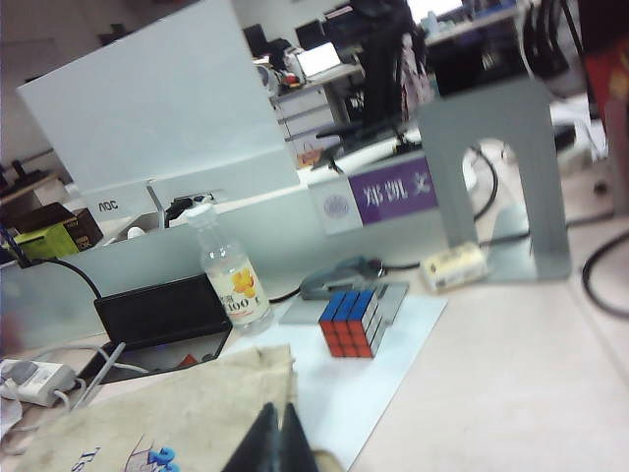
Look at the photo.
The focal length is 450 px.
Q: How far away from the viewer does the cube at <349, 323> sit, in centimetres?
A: Approximately 52.9 cm
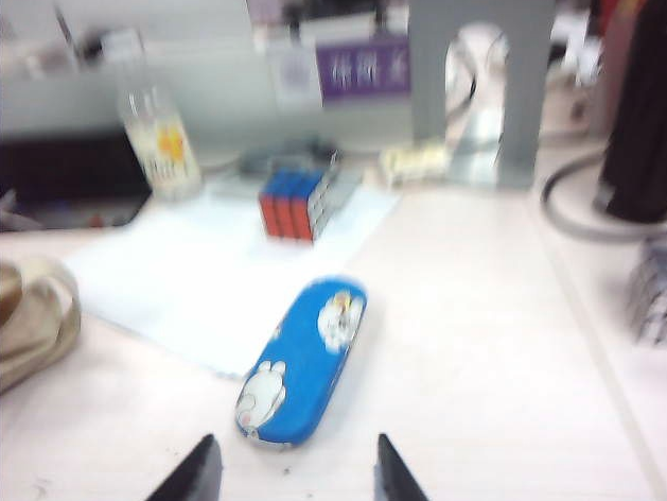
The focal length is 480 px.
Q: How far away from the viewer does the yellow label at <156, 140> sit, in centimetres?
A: Approximately 57.4 cm
